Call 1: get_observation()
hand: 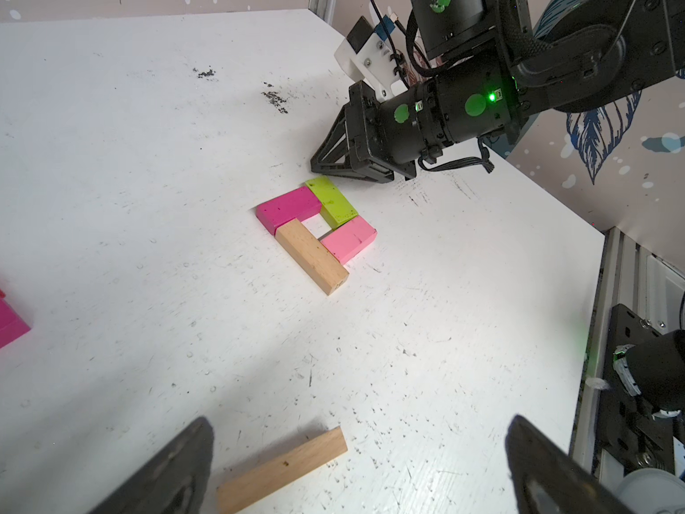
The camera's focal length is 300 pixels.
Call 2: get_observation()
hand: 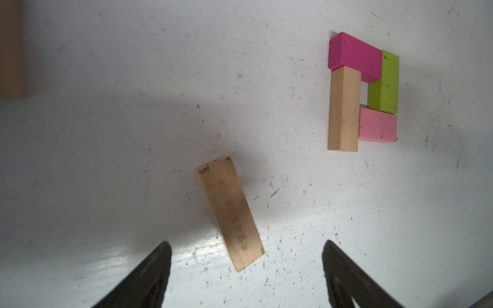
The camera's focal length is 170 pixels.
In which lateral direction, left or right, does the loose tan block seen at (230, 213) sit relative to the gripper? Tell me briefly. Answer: Left, no doubt.
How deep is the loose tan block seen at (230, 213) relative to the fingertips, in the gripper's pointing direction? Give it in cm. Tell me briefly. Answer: 2.6 cm more.
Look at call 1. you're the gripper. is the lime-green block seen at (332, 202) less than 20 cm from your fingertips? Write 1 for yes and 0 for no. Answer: 0
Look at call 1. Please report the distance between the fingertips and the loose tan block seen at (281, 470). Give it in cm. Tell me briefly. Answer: Approximately 11.0 cm.
